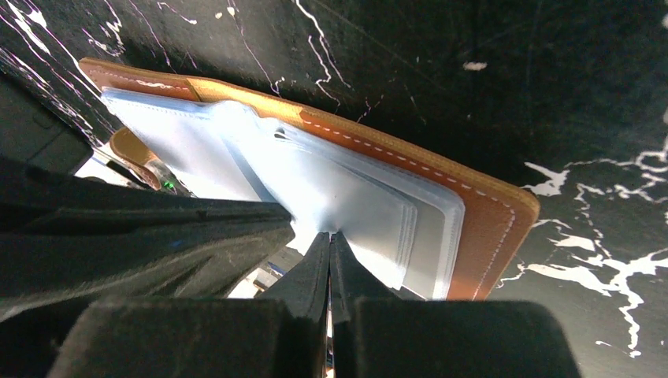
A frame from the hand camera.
Camera-to-spot at column 147, row 194 range? Roughly is fine. It's roughly 11 cm from the lens.
Distance from camera: which is greater, the spot at column 316, row 190 or the spot at column 205, row 35? The spot at column 316, row 190, it's more distant.
From this vantage point, how far off is the spot at column 196, row 50? Roughly is fine. 10 cm.
How much distance separates the camera from the spot at column 593, row 230? Roughly is fine. I'd say 7 cm.
